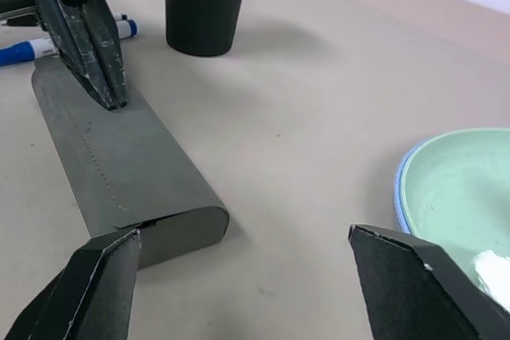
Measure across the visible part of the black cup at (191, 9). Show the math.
Actual span: about 5.7 cm
Edge pixels: (166, 9), (239, 9)
Span in pixels = 239 - 166 = 73 px
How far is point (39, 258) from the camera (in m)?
0.164
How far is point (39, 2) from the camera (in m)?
0.198
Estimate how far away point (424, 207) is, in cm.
19.7
